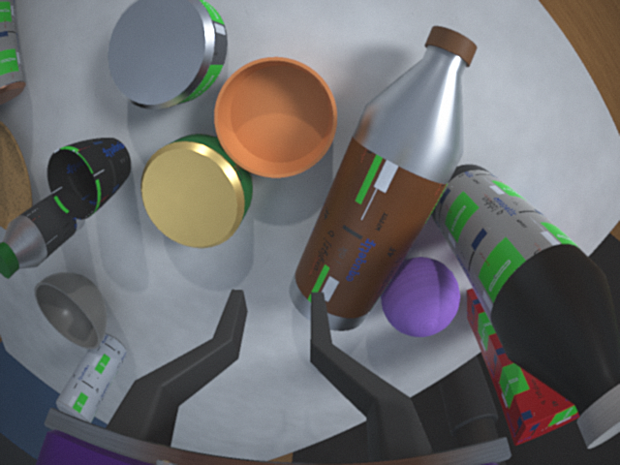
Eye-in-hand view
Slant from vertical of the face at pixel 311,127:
90°
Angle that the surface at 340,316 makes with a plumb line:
84°
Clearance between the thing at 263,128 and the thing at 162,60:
1.3 cm
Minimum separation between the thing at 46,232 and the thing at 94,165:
4.0 cm
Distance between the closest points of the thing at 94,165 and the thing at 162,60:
4.5 cm
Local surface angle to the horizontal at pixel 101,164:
86°
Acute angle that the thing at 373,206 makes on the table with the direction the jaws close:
71°
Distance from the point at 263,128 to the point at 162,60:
8.6 cm
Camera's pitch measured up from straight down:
30°
